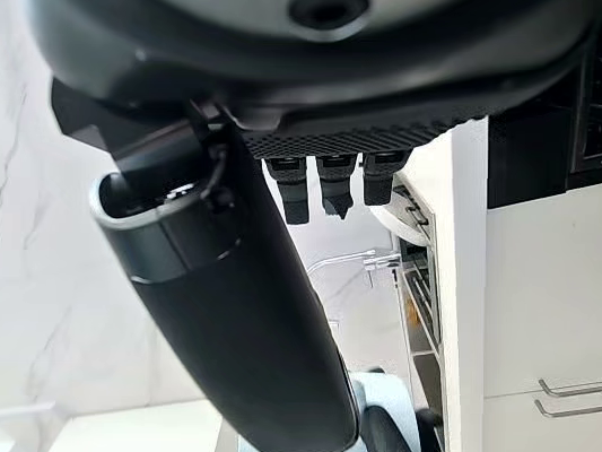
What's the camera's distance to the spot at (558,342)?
Approx. 55.5 centimetres.

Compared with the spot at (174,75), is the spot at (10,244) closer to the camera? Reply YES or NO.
NO.

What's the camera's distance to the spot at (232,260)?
Approx. 7.2 centimetres.

